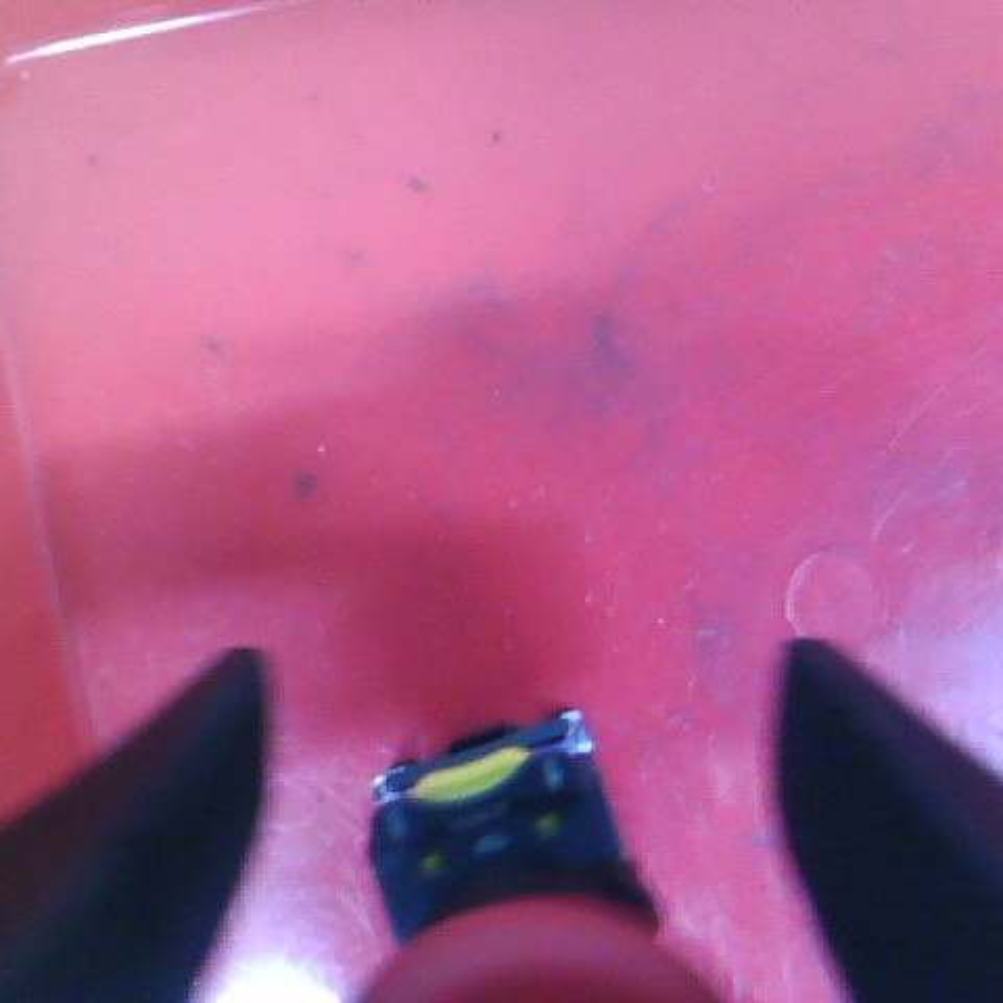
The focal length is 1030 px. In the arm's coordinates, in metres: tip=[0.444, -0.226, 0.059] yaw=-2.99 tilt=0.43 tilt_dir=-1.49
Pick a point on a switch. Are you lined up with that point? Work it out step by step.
Switch: at (502, 826)
Where the gripper would land: (515, 656)
Offset right in the picture ≈ -0.002 m
Offset up in the picture ≈ -0.022 m
Picture right, in the arm's axes = (cos(yaw), sin(yaw)) = (cos(-2.99), sin(-2.99)) = (-0.989, -0.151)
Picture up, in the arm's axes = (-sin(yaw), cos(yaw)) = (0.151, -0.989)
Move = offset right × picture right + offset up × picture up = -0.002 × (-0.989, -0.151) + (-0.022) × (0.151, -0.989) = (-0.001, 0.022) m
New position = tip + move = (0.444, -0.226) + (-0.001, 0.022) = (0.443, -0.204) m
Distance to move = √((-0.001)² + 0.022²) = 0.022 m
Lined up (within 0.02 m)? 0.022 ≥ 0.02, so no
